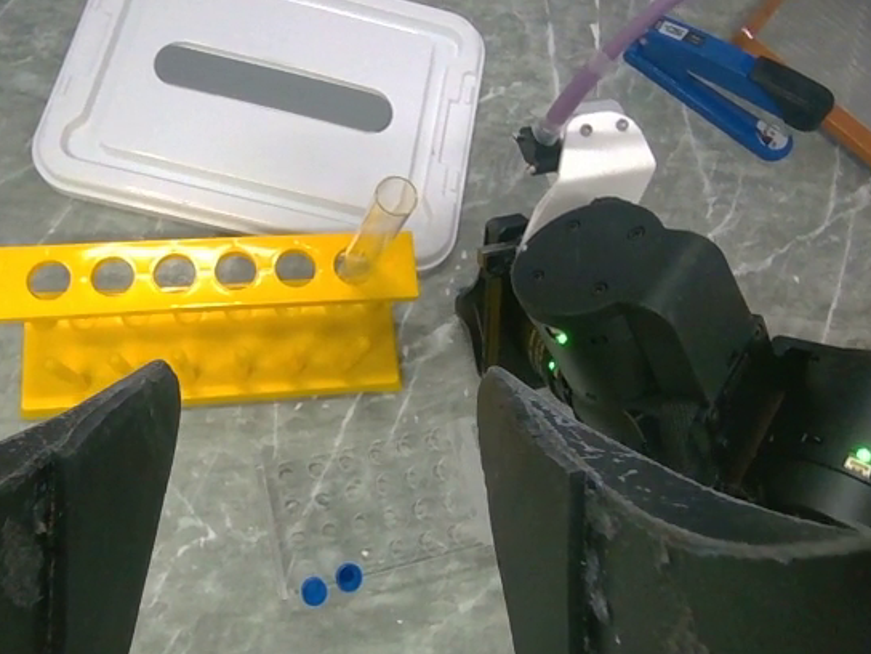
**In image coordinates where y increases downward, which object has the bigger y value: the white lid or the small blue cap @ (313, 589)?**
the small blue cap

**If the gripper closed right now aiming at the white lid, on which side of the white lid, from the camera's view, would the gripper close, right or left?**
right

